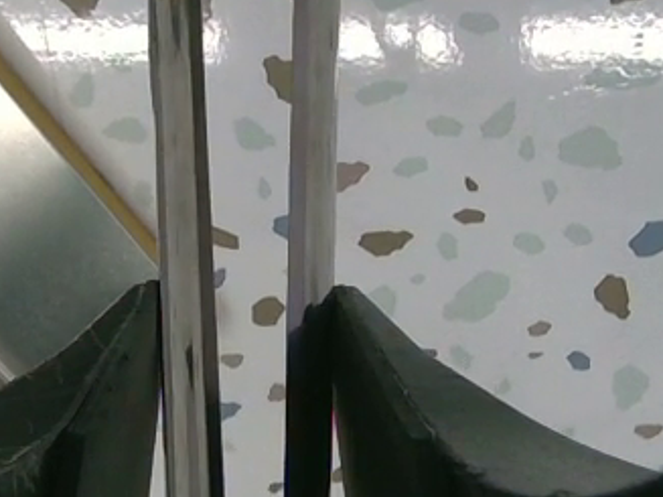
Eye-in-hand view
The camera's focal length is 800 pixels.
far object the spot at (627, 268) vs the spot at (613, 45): the spot at (627, 268)
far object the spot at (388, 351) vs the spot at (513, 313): the spot at (513, 313)
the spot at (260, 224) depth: 29 centimetres
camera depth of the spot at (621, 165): 26 centimetres
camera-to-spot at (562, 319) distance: 30 centimetres
